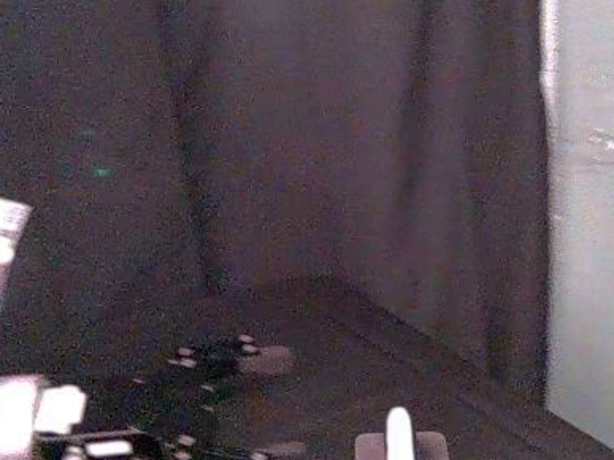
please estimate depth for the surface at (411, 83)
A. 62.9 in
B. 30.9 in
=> B
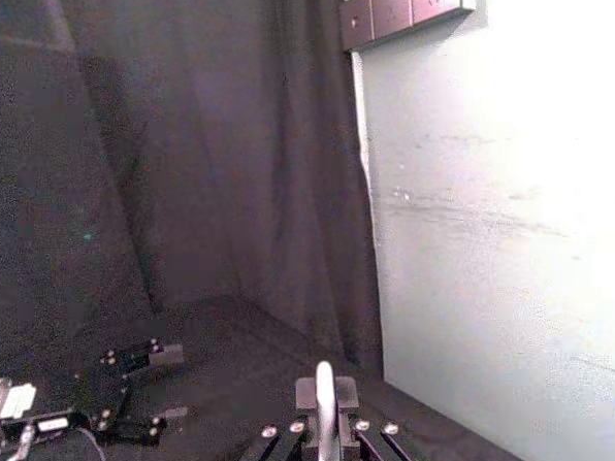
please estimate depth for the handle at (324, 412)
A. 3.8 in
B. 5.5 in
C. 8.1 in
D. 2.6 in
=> B
